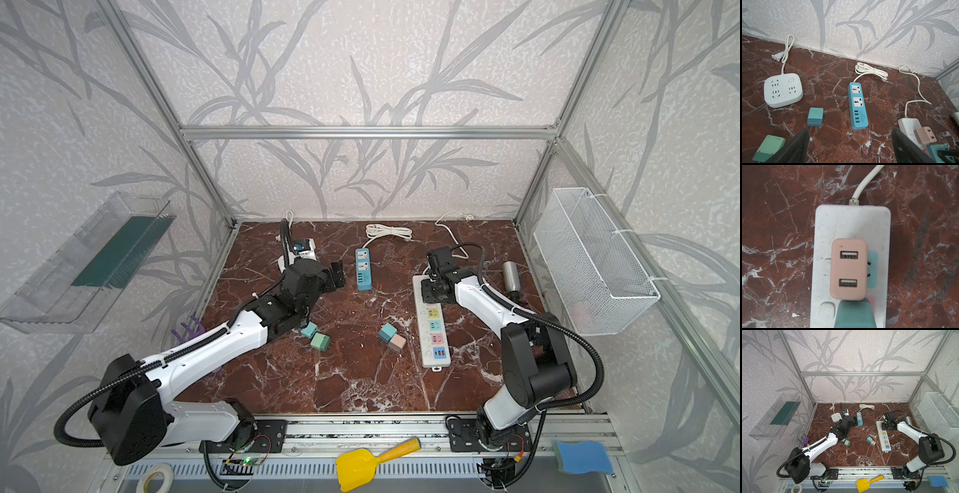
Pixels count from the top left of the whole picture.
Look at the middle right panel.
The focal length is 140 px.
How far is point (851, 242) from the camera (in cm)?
9.7
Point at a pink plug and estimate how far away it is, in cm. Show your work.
Position in the image: (848, 270)
Endpoints: (830, 268), (867, 270)
Size in the image = √((867 − 830)² + (270 − 268)²) = 37 px
Real size ≈ 2.5 cm
Depth = focal length × real size / size in the image = 140 × 2.5 / 37 = 9.5 cm
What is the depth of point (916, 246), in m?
0.168
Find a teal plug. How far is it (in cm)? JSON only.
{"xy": [854, 326], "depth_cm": 7.9}
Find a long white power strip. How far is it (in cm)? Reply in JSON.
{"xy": [853, 223], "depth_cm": 14.2}
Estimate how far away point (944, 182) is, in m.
0.167
